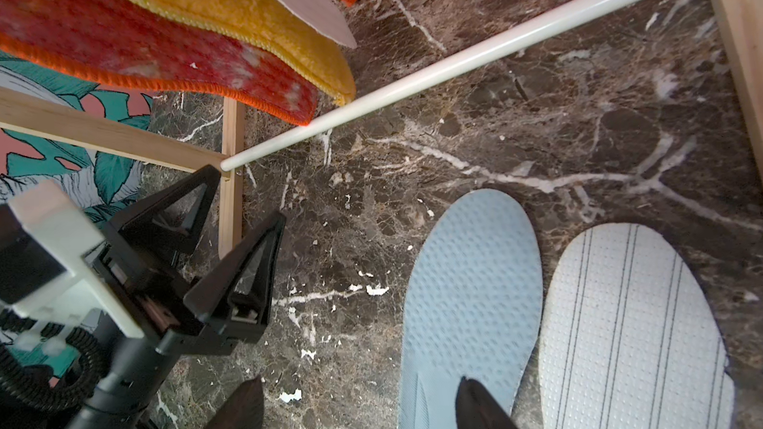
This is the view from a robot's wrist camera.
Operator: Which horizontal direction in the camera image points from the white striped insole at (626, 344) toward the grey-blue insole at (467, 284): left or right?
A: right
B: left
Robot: B
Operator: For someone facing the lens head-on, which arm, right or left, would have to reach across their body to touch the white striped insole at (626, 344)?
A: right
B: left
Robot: A
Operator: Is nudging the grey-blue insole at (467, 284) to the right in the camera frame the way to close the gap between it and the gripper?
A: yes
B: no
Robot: B
